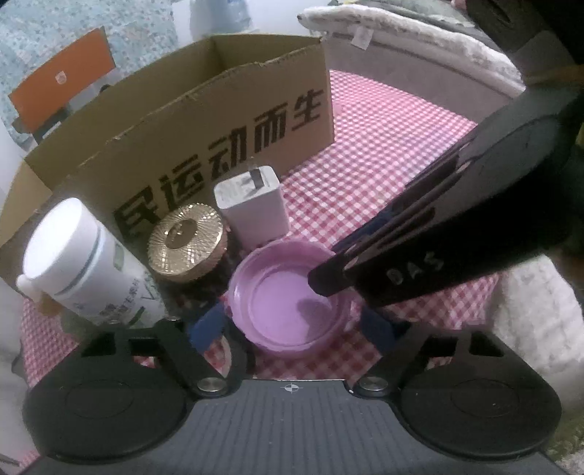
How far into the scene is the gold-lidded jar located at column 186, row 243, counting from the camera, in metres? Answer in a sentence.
The depth of the gold-lidded jar located at column 186, row 243 is 0.159 m.
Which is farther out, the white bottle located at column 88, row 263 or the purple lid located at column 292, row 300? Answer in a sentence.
Of the white bottle located at column 88, row 263 and the purple lid located at column 292, row 300, the camera is farther from the purple lid.
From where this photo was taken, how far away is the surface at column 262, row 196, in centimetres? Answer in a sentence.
The camera is separated from the surface at column 262, row 196 by 17.0 cm.
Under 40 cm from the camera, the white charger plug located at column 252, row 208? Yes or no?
Yes.
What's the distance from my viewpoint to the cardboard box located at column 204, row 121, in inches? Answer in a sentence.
The range from the camera to the cardboard box located at column 204, row 121 is 6.3 in.
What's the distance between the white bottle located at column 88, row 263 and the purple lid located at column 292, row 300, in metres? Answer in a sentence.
The distance of the white bottle located at column 88, row 263 from the purple lid located at column 292, row 300 is about 0.114 m.
